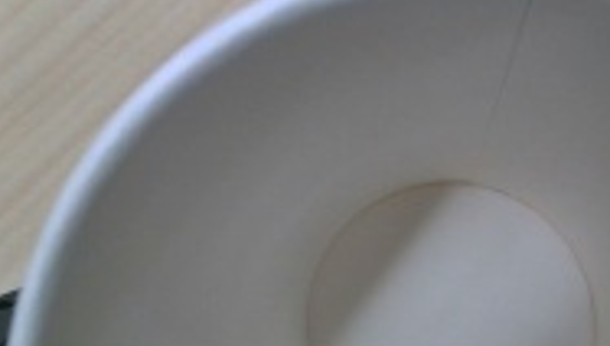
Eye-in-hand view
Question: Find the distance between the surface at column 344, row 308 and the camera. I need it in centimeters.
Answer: The depth is 12 cm.

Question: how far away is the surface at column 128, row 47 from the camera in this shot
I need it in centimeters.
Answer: 18 cm or so.

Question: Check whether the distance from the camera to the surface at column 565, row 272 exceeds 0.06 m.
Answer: Yes.

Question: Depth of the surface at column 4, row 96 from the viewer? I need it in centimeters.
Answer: Looks like 18 cm.

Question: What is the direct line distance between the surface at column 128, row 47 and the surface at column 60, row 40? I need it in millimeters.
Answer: They're about 17 mm apart.

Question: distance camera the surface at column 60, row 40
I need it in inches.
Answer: I'd estimate 7 in.

